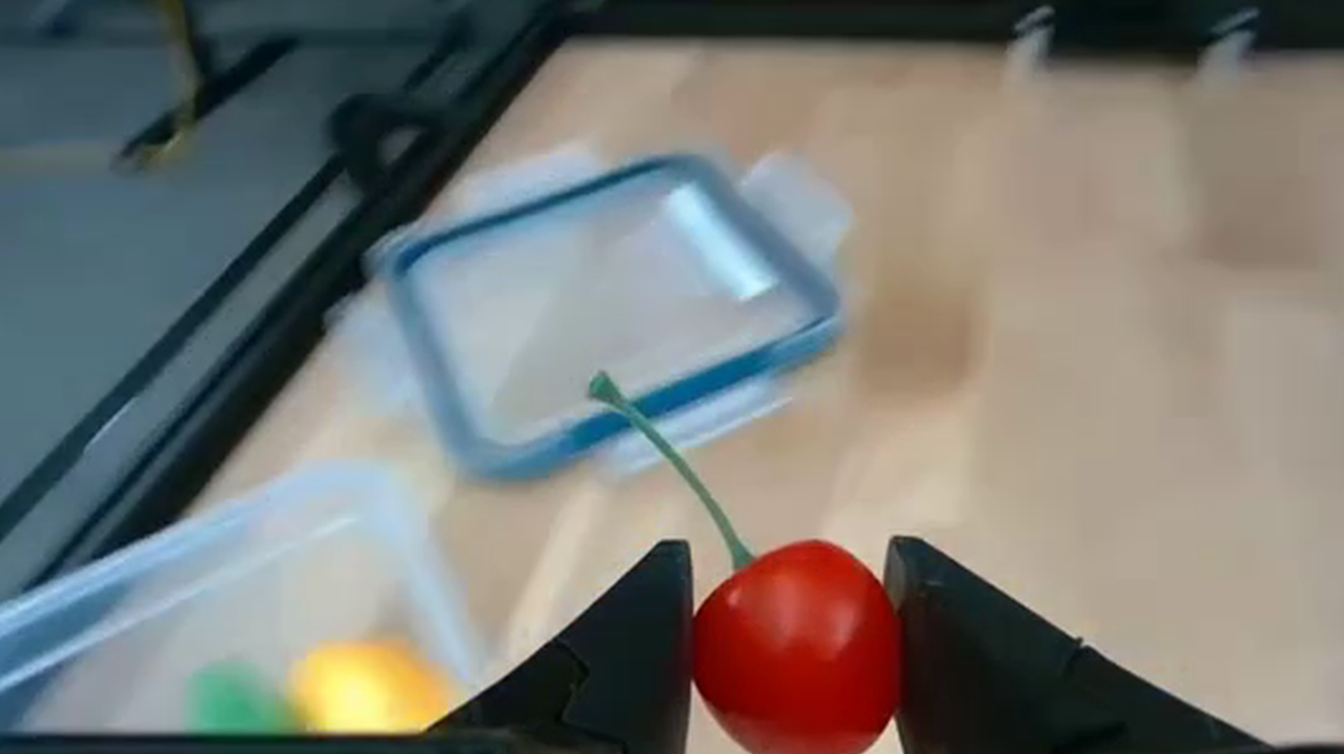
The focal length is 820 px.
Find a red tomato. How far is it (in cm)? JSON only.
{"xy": [798, 638], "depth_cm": 8.4}
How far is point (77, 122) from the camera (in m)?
2.52
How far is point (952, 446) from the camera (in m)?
0.30
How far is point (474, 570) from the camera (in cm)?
28.1
